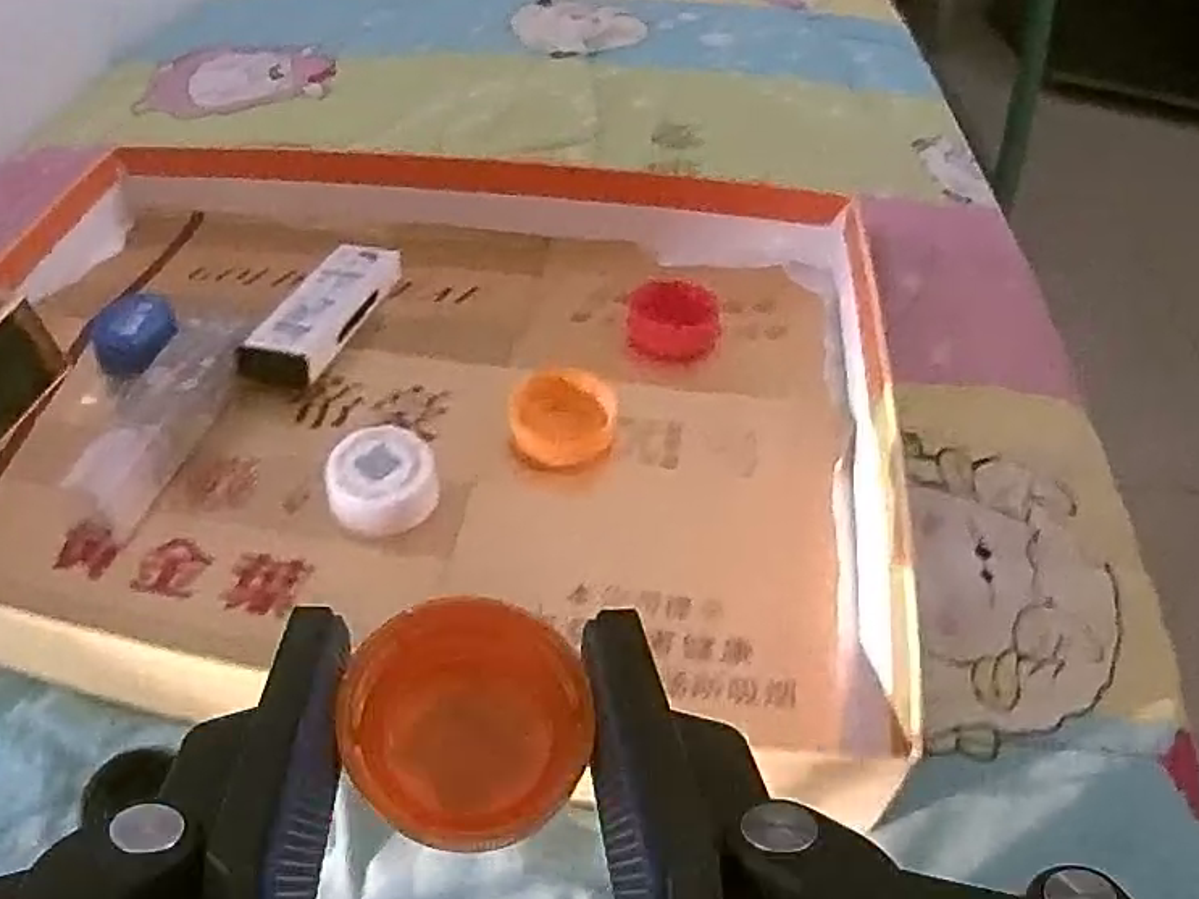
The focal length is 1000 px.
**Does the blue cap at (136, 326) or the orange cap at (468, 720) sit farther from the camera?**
blue cap

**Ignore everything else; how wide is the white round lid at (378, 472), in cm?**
3.0

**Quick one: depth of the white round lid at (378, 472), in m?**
0.264

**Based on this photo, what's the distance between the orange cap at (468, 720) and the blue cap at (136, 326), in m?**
0.233

